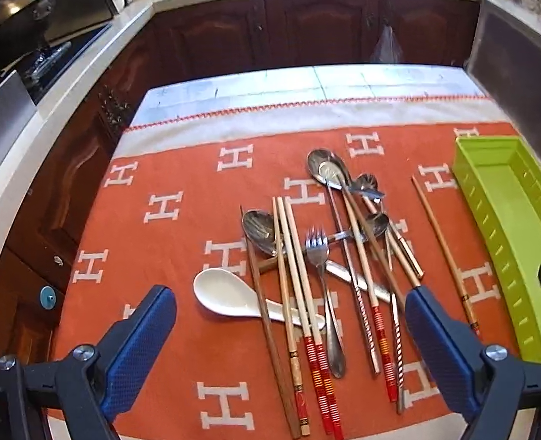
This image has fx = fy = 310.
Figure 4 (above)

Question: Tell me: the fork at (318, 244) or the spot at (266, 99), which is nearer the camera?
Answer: The fork at (318, 244)

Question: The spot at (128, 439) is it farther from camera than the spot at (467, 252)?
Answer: No

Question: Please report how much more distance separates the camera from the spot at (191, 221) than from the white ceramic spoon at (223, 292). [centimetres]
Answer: 7.0 cm

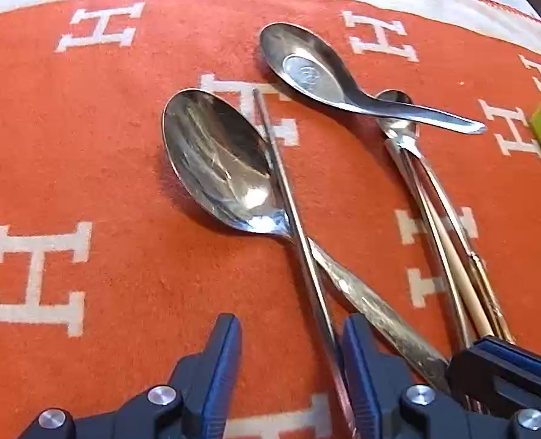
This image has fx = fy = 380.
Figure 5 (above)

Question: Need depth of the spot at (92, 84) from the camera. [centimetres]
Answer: 16.7 cm

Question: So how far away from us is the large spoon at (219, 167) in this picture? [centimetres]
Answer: 14.2 cm

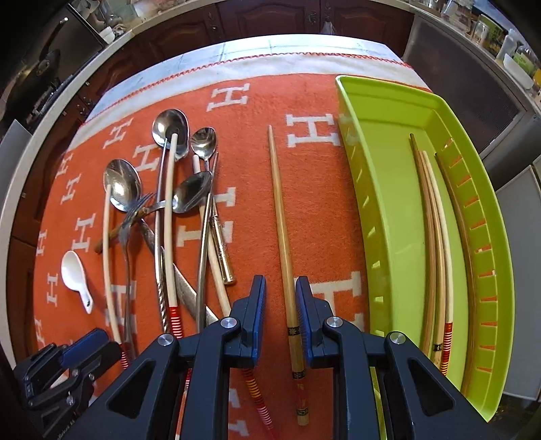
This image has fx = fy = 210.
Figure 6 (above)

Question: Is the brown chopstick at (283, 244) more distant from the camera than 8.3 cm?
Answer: Yes

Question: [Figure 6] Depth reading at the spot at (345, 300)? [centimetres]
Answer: 12.7 cm

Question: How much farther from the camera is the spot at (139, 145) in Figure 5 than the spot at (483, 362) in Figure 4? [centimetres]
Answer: 9.1 cm

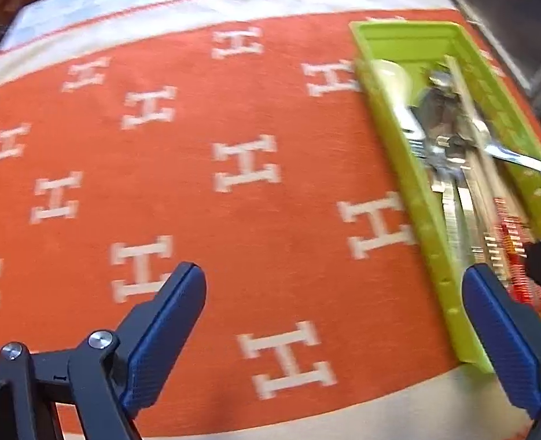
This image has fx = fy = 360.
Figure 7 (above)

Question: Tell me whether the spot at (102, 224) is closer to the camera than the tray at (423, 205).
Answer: No

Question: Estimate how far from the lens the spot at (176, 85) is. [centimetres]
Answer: 31.6 cm

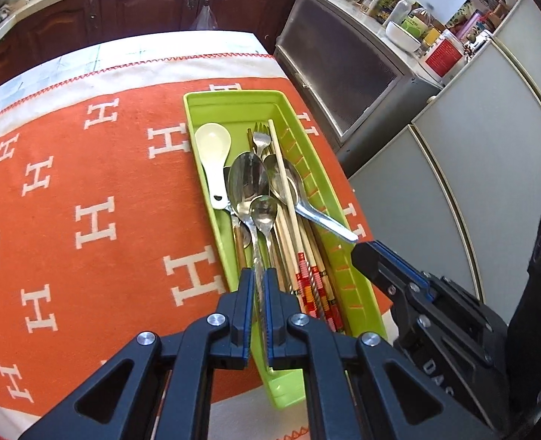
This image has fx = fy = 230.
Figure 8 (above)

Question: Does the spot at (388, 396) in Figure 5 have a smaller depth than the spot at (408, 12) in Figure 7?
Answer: Yes

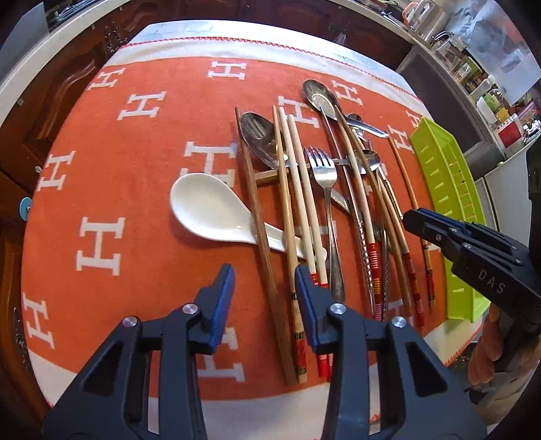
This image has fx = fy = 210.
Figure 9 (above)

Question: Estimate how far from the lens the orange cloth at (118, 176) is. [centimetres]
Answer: 14.6 cm

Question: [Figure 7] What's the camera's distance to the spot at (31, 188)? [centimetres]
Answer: 27.9 cm

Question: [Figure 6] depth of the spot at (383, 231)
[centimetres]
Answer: 9.4 cm

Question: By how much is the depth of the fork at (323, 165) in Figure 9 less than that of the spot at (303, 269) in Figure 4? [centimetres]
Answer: 12.0 cm

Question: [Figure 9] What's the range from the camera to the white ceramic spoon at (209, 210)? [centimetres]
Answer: 14.2 cm

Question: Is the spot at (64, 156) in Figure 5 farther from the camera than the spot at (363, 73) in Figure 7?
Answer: No

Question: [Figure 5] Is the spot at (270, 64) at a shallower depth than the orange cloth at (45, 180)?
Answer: No

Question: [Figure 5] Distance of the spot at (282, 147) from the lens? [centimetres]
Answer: 16.7 cm

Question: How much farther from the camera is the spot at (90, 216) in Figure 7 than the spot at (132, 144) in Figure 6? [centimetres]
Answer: 7.6 cm

